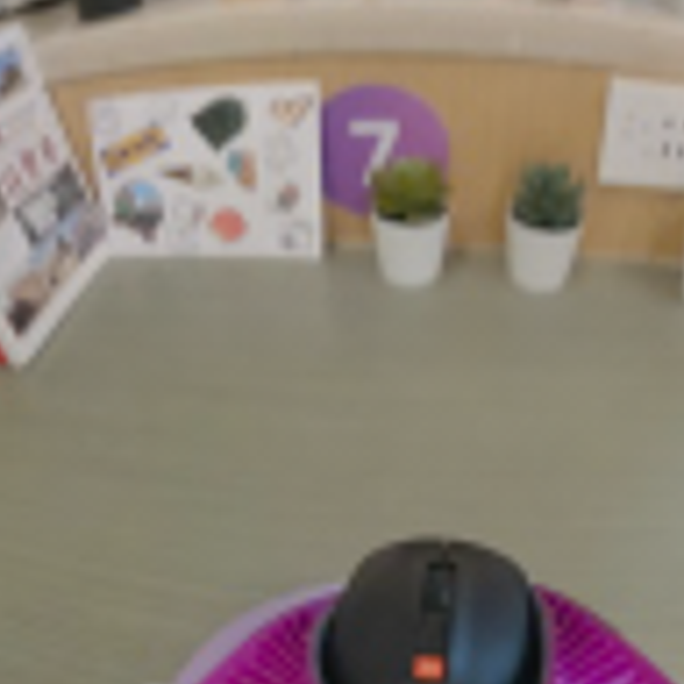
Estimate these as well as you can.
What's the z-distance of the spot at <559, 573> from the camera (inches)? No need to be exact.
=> 12 inches, roughly.
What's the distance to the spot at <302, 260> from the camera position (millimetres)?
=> Its depth is about 540 millimetres.
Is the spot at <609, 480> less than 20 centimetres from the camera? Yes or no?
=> No.
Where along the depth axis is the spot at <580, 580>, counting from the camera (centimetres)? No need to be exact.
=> It's 29 centimetres away.
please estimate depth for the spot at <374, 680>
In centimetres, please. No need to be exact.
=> The spot at <374, 680> sits about 11 centimetres away.
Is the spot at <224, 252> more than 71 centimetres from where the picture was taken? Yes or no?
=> No.
